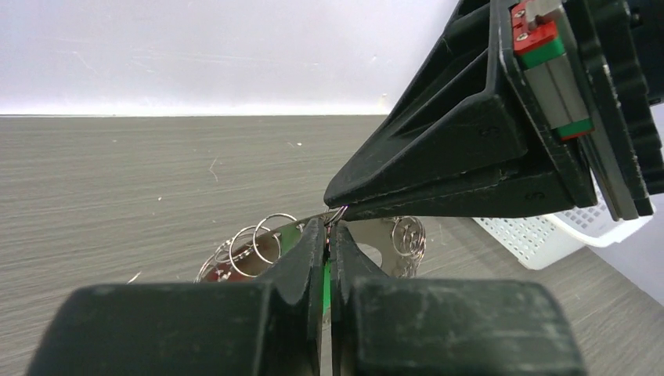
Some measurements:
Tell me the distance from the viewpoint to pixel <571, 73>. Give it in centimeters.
Roughly 7.0 centimeters.
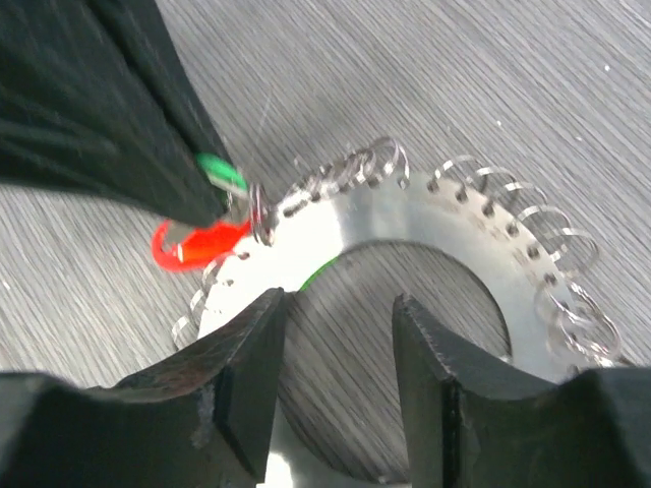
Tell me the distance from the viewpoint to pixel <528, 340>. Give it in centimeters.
Roughly 15.9 centimeters.
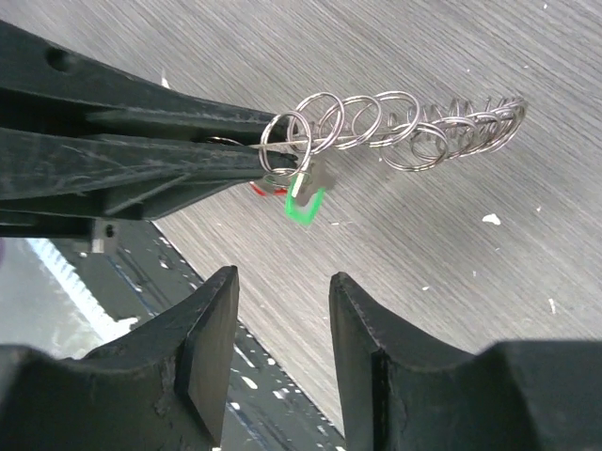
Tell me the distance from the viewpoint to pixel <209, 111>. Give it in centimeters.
Roughly 13.8 centimeters.
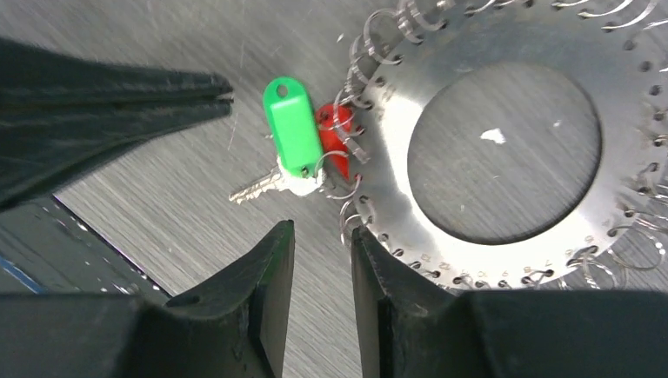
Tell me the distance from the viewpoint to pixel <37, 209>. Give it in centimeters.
Roughly 21.4 centimeters.
